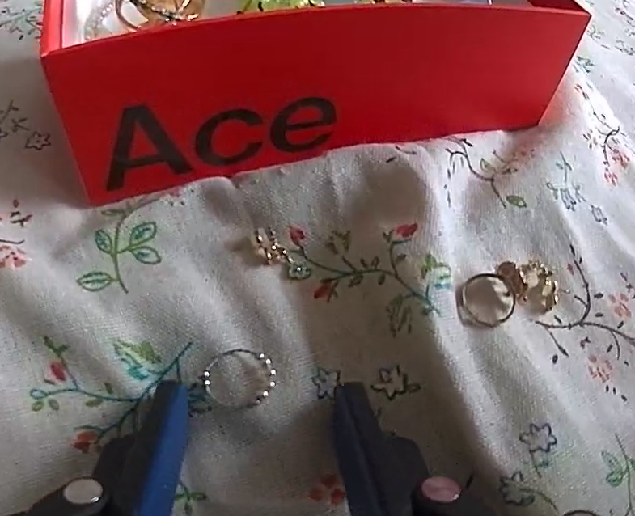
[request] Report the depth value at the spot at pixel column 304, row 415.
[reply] 11.8 cm.
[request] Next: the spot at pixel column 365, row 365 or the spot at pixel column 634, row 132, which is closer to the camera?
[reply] The spot at pixel column 365, row 365.
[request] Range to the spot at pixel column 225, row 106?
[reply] 13.0 cm.
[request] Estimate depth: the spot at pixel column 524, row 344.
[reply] 12.9 cm.
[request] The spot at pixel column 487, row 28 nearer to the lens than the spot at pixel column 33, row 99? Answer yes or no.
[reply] Yes.
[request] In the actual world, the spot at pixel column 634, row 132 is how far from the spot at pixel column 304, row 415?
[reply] 22.8 cm.
